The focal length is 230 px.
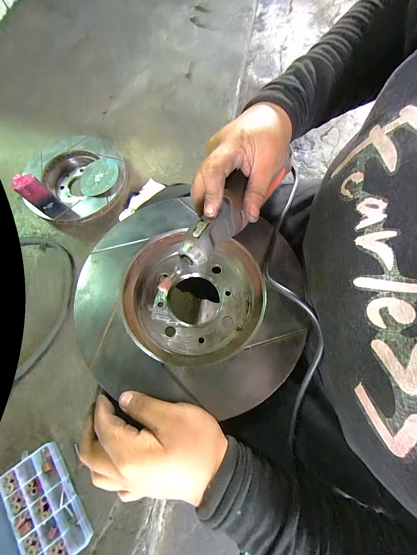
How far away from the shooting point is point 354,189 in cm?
14.9

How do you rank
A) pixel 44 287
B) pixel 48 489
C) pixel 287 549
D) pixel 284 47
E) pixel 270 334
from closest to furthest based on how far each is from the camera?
pixel 287 549, pixel 270 334, pixel 48 489, pixel 44 287, pixel 284 47

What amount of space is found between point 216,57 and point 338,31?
0.688m

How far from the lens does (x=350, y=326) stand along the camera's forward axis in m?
0.139

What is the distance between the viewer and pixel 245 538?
162mm

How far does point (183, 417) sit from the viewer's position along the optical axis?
0.181m

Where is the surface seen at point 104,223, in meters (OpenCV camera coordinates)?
(-0.259, -0.135, 0.566)

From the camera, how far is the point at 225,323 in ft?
0.912

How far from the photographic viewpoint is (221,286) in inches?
11.68

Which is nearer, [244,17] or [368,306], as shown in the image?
[368,306]

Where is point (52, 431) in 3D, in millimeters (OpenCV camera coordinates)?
(-295, 292, 429)

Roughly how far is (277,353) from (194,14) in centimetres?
118.2

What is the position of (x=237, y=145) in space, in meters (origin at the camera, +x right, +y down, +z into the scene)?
(0.024, -0.112, 0.192)

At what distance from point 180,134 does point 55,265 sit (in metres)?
0.483

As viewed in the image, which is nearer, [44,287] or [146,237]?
[146,237]

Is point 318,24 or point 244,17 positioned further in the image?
point 318,24

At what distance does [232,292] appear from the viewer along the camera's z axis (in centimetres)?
29.4

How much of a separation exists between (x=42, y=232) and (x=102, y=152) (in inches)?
10.06

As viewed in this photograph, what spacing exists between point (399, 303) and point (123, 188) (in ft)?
1.962

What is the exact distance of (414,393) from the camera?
0.339ft

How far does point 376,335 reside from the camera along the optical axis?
0.409 feet

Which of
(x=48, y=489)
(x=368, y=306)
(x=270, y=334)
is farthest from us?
(x=48, y=489)

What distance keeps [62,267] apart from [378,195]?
0.587 m
